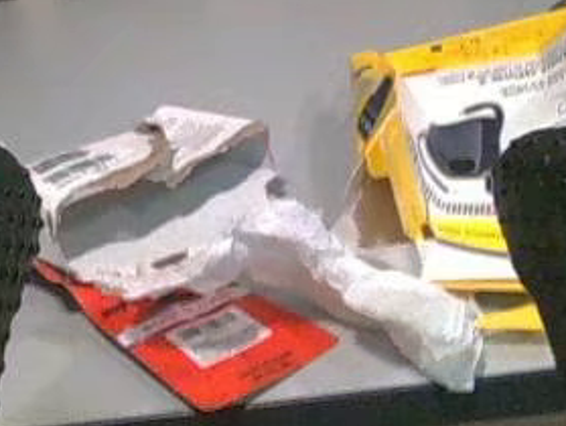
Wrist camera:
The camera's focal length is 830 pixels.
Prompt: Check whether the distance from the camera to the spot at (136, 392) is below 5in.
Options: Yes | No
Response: No

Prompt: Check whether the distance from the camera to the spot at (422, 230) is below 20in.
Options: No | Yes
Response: Yes

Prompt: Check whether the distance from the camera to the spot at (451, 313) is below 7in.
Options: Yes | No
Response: No

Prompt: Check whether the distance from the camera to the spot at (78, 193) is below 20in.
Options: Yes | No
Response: Yes

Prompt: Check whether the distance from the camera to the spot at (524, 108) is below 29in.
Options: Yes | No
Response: Yes

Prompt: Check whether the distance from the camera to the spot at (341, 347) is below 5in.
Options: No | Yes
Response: No

